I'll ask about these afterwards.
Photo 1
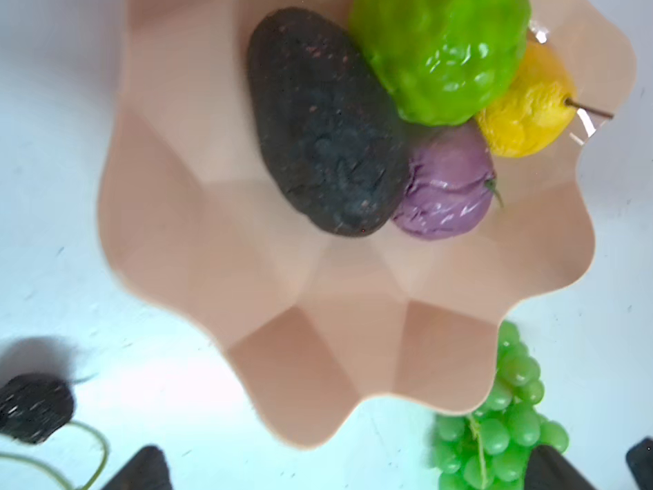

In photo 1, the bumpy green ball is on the right.
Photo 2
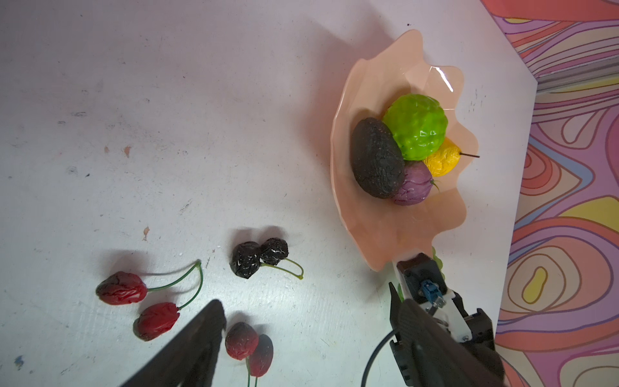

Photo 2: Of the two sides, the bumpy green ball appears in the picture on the right.
